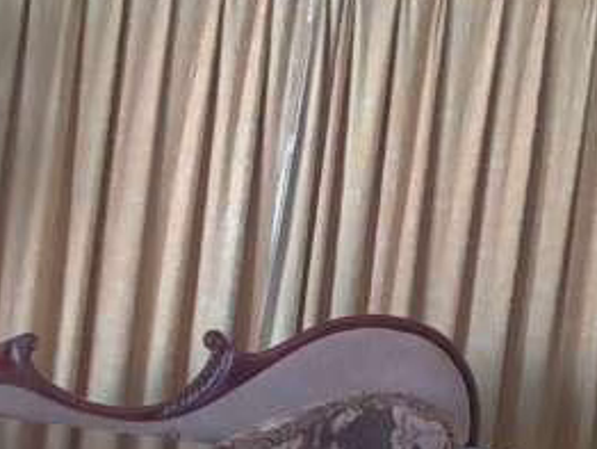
1. does the camera sit more than 400 centimetres from point (454, 361)
Return a boolean.
False
2. what is distance of point (254, 265) to the camera
Roughly is fine. Say it as you would aloud.
Three hundred twenty-three centimetres.
3. Depth to point (349, 320), please. Roughly is fine. Say it as you would aloud.
Two hundred sixty-eight centimetres.
4. Is point (506, 219) farther from the camera than point (229, 441), or is it the other way around?
Point (506, 219).
